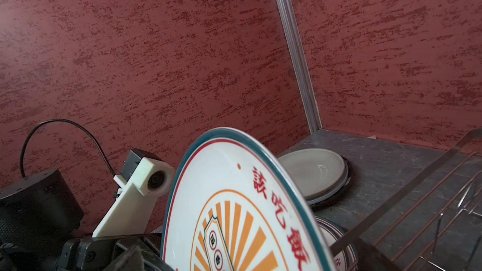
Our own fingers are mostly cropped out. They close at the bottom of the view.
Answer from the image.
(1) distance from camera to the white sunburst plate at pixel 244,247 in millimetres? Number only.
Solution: 116
